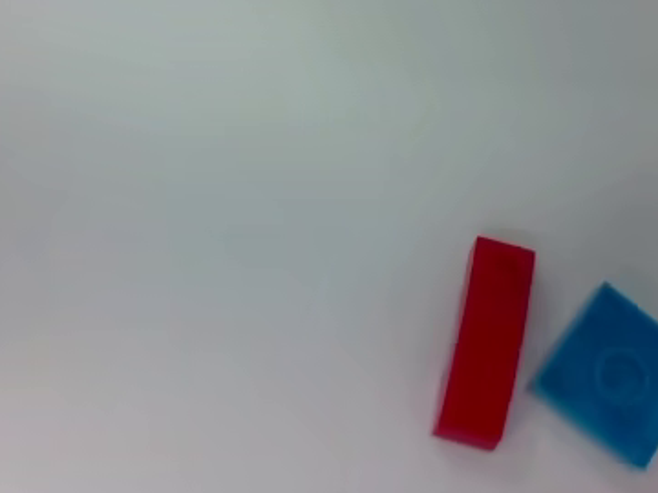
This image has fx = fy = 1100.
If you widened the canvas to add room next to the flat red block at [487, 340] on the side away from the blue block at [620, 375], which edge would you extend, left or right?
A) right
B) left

B

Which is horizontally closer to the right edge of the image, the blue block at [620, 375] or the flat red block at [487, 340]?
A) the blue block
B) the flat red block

A

